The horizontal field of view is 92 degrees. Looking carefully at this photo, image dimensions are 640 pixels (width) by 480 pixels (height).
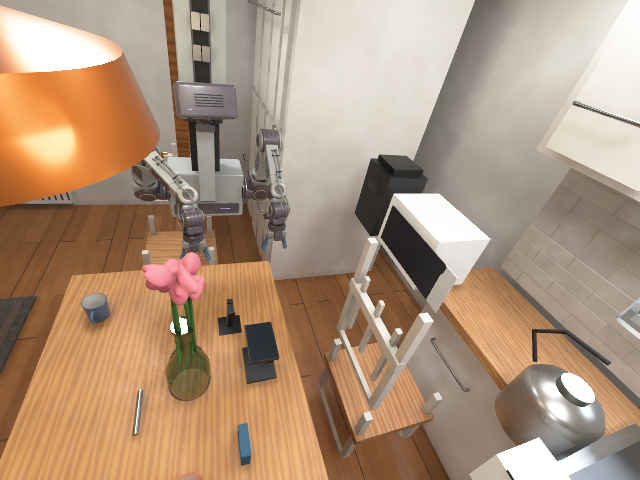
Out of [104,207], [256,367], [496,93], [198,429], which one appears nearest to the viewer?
[198,429]

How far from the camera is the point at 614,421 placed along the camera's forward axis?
1.248 m

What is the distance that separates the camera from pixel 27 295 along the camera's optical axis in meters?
2.241

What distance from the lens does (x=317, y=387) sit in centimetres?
209.6

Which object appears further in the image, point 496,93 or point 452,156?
point 452,156

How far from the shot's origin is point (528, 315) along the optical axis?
5.436 ft

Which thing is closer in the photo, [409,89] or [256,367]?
[256,367]

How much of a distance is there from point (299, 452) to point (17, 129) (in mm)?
1178

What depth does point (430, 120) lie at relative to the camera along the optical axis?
2.638 metres

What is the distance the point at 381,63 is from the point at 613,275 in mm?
1628

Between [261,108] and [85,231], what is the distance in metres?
1.982

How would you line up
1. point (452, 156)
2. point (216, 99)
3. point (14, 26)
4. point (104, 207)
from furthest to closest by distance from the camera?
point (104, 207), point (452, 156), point (216, 99), point (14, 26)

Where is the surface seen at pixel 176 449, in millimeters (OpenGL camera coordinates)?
(-479, -699, -1035)

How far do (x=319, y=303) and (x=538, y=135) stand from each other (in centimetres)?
193.6

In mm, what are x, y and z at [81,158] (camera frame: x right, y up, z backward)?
(-315, 108, -410)

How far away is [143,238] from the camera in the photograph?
2.924 m

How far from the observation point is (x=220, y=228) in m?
3.253

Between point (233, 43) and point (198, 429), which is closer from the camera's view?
point (198, 429)

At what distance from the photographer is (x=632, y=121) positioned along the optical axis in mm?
943

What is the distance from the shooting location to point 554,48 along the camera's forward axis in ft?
5.588

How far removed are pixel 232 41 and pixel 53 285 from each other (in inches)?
95.90

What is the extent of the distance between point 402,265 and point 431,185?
49.62 inches

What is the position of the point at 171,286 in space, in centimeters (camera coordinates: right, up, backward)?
(-38.7, -12.1, -80.8)
